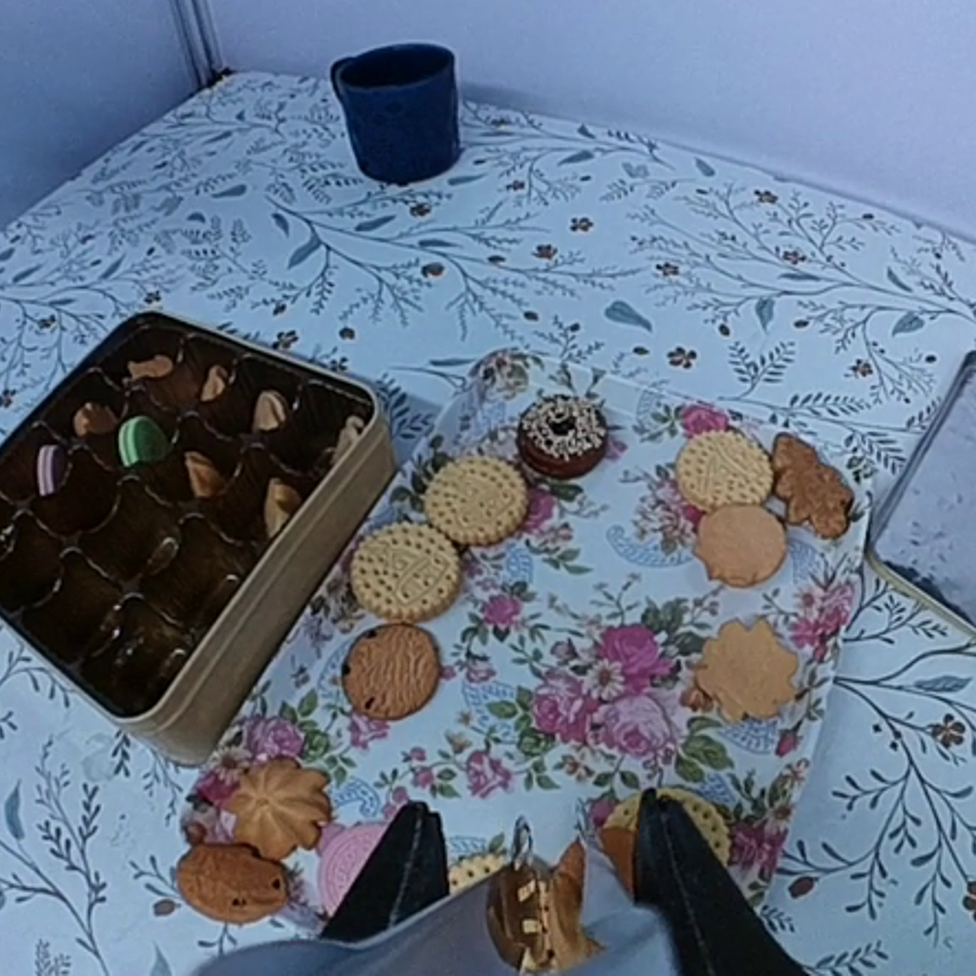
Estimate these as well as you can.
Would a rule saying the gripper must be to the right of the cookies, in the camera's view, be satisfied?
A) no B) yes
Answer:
B
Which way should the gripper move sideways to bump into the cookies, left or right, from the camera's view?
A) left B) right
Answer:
A
